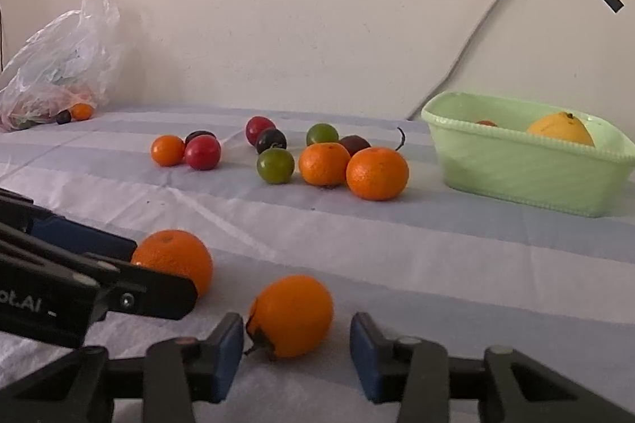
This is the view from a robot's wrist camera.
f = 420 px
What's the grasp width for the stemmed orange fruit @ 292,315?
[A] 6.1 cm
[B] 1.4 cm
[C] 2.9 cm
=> [C]
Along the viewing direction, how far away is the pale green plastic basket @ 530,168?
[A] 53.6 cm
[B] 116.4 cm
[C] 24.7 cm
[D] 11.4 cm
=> [C]
